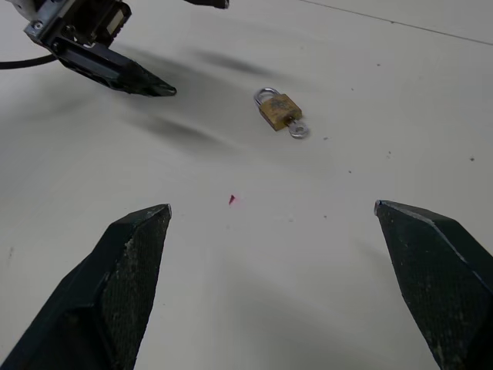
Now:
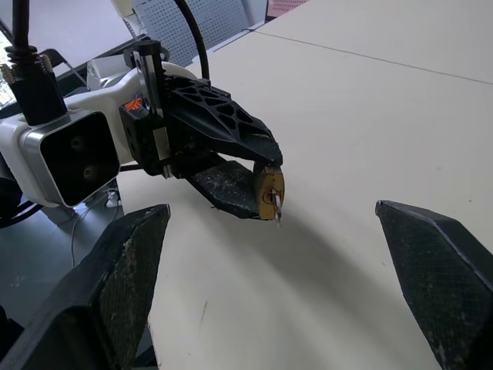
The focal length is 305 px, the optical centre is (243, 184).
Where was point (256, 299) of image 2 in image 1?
[75, 228]
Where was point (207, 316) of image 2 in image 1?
[22, 259]
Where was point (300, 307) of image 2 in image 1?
hidden
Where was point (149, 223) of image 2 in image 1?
on the gripper
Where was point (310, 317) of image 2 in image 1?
hidden
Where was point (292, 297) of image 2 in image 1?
[112, 217]
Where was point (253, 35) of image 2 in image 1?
out of view
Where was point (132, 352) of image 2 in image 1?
on the gripper
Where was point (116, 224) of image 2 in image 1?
on the gripper
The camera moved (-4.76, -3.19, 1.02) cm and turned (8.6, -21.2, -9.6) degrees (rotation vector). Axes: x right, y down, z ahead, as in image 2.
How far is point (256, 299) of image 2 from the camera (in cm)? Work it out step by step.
Match in image 1: (75, 228)
Lens distortion: small
Without the rotation = (75, 228) rotated by (-8.6, 21.2, 9.6) degrees = (192, 251)
Parallax in x = 192 - 256 = -64 px
Pixels from centre = 192 - 243 = -51 px
Depth = (focal length * move right - pixels from centre * move ahead) / parallax = (305 * (-4.76) - (-51) * 1.02) / (-64) = (-1451.8 - (-52.02)) / (-64) = -1399.78 / (-64) = 21.9 cm
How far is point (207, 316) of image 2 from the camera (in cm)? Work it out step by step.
Match in image 1: (22, 259)
Lens distortion: small
Without the rotation = (22, 259) rotated by (-8.6, 21.2, 9.6) degrees = (147, 267)
Parallax in x = 147 - 207 = -60 px
Pixels from centre = 147 - 243 = -96 px
Depth = (focal length * move right - pixels from centre * move ahead) / parallax = (305 * (-4.76) - (-96) * 1.02) / (-60) = (-1451.8 - (-97.92)) / (-60) = -1353.88 / (-60) = 22.6 cm
